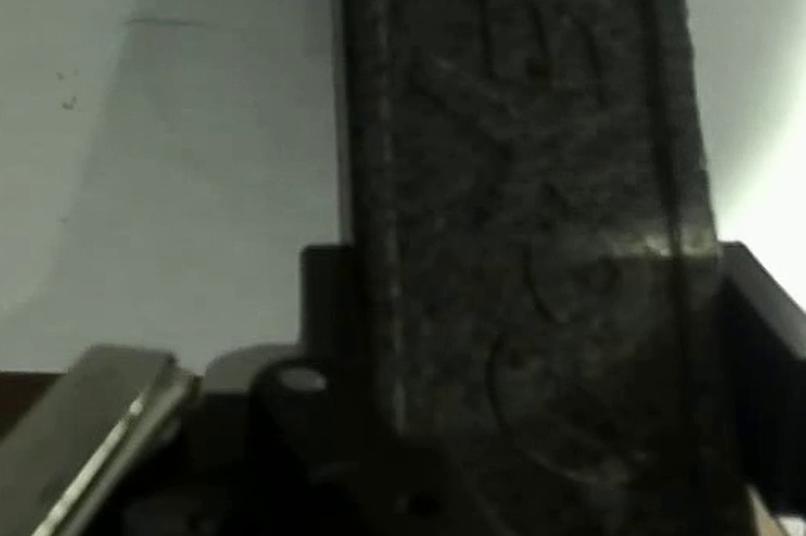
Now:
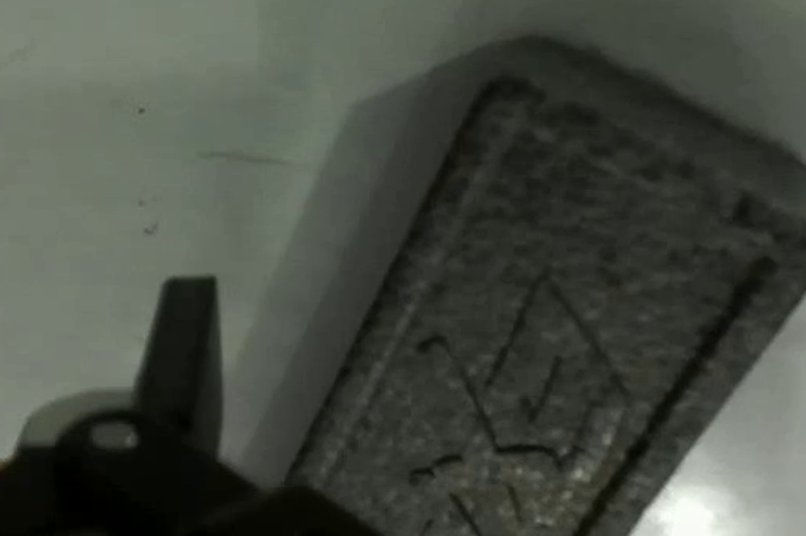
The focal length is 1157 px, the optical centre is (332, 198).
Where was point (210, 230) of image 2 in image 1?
[133, 98]
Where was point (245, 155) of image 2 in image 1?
[165, 18]
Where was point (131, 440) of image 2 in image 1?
on the gripper
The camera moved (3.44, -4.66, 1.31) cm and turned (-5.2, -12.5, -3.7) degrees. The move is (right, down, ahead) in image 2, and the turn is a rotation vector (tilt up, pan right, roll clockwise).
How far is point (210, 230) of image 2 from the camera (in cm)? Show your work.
In image 1: (133, 98)
Lens distortion: small
With the camera's turn undone = (133, 98) rotated by (5.2, 12.5, 3.7) degrees = (397, -12)
Parallax in y = -12 - 230 = -242 px
Pixels from centre = -12 - 198 = -210 px
Depth = (focal length · move down - pixels from centre · move ahead) / parallax = (1157 · (-4.66) - (-210) · 1.31) / (-242) = (-5391.62 - (-275.1)) / (-242) = -5116.52 / (-242) = 21.1 cm
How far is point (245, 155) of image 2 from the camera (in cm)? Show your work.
In image 1: (165, 18)
Lens distortion: small
With the camera's turn undone = (165, 18) rotated by (5.2, 12.5, 3.7) degrees = (434, -93)
Parallax in y = -93 - 155 = -248 px
Pixels from centre = -93 - 198 = -291 px
Depth = (focal length · move down - pixels from centre · move ahead) / parallax = (1157 · (-4.66) - (-291) · 1.31) / (-248) = (-5391.62 - (-381.21)) / (-248) = -5010.41 / (-248) = 20.2 cm
